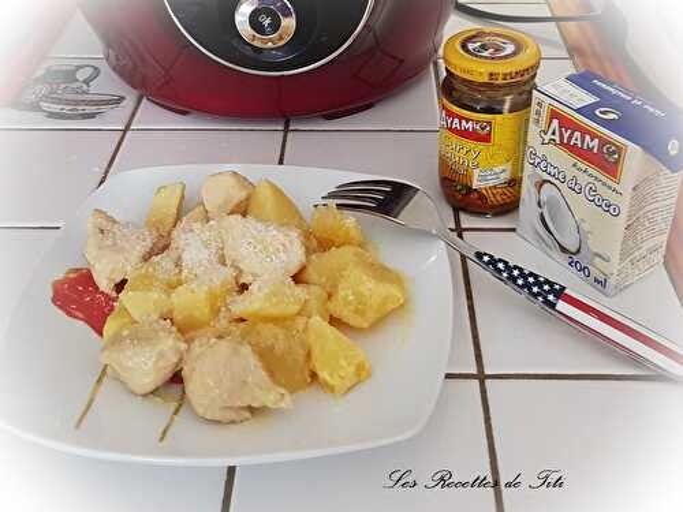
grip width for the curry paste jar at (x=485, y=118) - 4.9 cm
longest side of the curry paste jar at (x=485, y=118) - 10.3 cm
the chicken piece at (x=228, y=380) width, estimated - 3.9 cm
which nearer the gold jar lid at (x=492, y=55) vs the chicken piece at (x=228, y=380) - the chicken piece
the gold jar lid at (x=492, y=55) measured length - 5.3 cm
